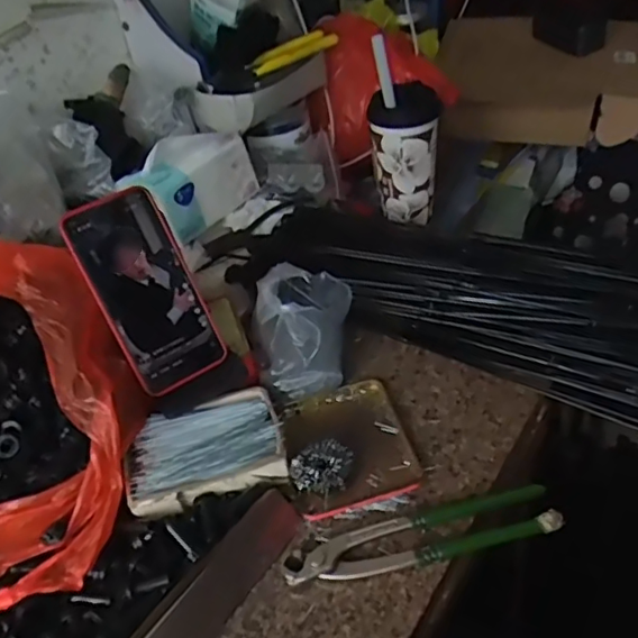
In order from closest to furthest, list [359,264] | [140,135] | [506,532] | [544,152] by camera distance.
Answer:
[506,532]
[359,264]
[140,135]
[544,152]

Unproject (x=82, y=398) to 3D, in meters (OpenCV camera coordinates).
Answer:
(-0.180, 0.060, 0.484)

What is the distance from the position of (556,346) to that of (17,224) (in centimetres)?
55.2

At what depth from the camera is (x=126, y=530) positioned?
1.569 ft

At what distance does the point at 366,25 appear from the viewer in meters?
0.929

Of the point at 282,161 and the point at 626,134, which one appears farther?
the point at 626,134

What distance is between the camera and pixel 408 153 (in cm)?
75.8

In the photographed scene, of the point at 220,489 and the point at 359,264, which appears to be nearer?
the point at 220,489

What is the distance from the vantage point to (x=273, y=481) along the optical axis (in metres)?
0.506

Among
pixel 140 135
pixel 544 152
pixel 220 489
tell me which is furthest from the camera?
pixel 544 152

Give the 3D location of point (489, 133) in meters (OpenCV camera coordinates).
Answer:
(0.277, -0.302, 1.031)

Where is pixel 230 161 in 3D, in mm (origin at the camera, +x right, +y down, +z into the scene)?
(-107, -192, 772)

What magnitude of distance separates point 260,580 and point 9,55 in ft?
2.184

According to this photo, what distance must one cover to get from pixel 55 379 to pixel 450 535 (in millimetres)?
322

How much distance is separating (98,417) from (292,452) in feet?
0.556

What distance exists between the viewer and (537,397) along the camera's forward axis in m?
0.543

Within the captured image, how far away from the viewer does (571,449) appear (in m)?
1.163

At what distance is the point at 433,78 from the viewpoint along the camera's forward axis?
907mm

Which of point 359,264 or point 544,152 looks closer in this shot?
point 359,264

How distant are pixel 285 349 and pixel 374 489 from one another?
0.141m

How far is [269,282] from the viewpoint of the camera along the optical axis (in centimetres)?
60.0

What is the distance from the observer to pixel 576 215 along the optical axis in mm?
1288

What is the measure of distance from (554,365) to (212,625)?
0.350 metres
